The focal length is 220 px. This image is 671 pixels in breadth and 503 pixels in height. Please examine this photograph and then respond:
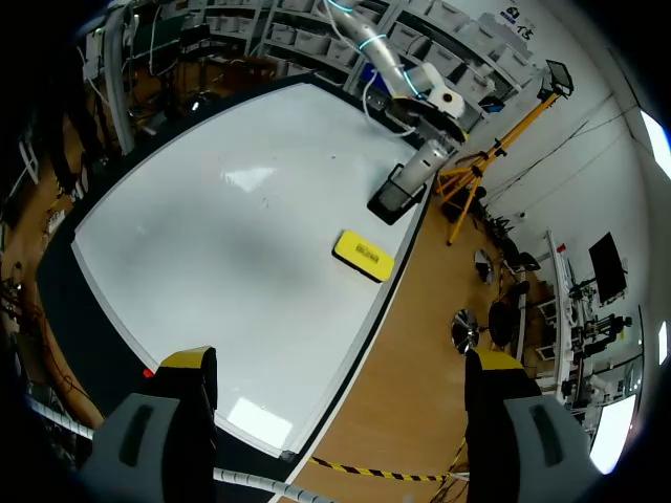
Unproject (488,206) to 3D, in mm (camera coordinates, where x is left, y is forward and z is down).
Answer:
(-1852, 2295, -626)

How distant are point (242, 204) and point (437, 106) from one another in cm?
48.5

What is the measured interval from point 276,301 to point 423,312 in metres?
1.29

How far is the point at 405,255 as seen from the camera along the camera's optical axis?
458mm

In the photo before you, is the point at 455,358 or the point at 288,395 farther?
the point at 455,358

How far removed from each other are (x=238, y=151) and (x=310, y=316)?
14.73 inches

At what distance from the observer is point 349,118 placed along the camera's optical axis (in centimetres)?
60.9

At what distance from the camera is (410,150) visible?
0.66 metres

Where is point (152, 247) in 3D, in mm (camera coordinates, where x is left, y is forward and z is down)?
(312, 267, -14)

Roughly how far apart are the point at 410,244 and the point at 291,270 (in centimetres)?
27.2

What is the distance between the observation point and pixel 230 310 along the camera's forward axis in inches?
11.36

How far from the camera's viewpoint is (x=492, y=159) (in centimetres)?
131.7

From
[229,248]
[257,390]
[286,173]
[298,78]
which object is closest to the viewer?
[257,390]

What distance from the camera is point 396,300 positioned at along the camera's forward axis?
4.443 feet

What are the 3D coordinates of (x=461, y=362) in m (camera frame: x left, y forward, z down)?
(-0.913, 1.355, 0.798)

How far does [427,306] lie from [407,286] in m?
0.21

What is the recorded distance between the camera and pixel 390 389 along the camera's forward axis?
1.10m

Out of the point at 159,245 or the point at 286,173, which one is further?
the point at 286,173

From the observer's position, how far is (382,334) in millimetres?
1225

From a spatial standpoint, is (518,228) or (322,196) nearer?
(322,196)

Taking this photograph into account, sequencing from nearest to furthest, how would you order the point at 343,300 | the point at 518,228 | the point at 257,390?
the point at 257,390, the point at 343,300, the point at 518,228

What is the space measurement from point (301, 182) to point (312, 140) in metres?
0.15

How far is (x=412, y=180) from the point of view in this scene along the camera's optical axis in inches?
15.41
